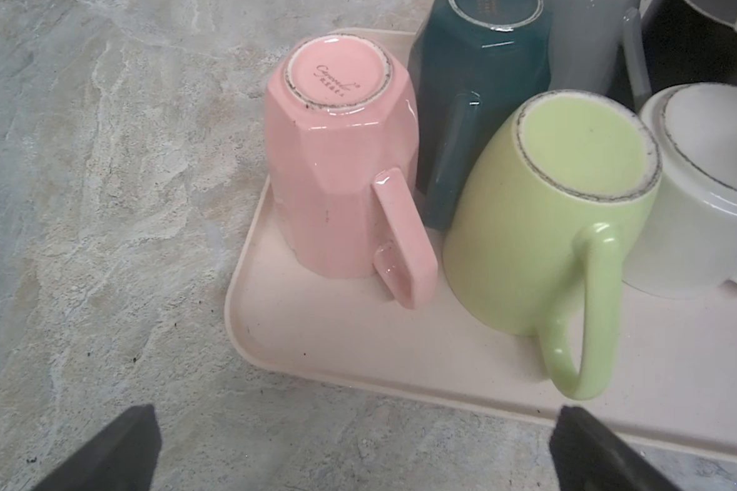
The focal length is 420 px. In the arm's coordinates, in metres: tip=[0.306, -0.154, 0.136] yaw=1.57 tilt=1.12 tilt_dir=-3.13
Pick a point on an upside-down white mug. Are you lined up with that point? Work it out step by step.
Upside-down white mug: at (736, 191)
Spot straight below the gripper: (357, 485)
Error right in the picture ≈ 0.168 m
Error up in the picture ≈ 0.090 m
Picture right, in the arm's axes = (cos(yaw), sin(yaw)) = (cos(1.57), sin(1.57)) = (0.001, 1.000)
Picture up, in the arm's axes = (-sin(yaw), cos(yaw)) = (-1.000, 0.001)
Move = error right × picture right + error up × picture up = 0.168 × (0.001, 1.000) + 0.090 × (-1.000, 0.001) = (-0.090, 0.168) m
Target = tip + move = (0.306, -0.154) + (-0.090, 0.168) = (0.216, 0.014) m
Length of the move = √((-0.090)² + 0.168²) = 0.191 m
Lined up (within 0.02 m)? 0.191 ≥ 0.02, so no
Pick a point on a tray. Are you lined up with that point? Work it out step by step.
Tray: at (684, 373)
Spot straight below the gripper: (357, 485)
Error right in the picture ≈ 0.172 m
Error up in the picture ≈ 0.043 m
Picture right, in the arm's axes = (cos(yaw), sin(yaw)) = (cos(1.57), sin(1.57)) = (0.001, 1.000)
Picture up, in the arm's axes = (-sin(yaw), cos(yaw)) = (-1.000, 0.001)
Move = error right × picture right + error up × picture up = 0.172 × (0.001, 1.000) + 0.043 × (-1.000, 0.001) = (-0.043, 0.172) m
Target = tip + move = (0.306, -0.154) + (-0.043, 0.172) = (0.263, 0.018) m
Length of the move = √((-0.043)² + 0.172²) = 0.177 m
Lined up (within 0.02 m)? 0.177 ≥ 0.02, so no
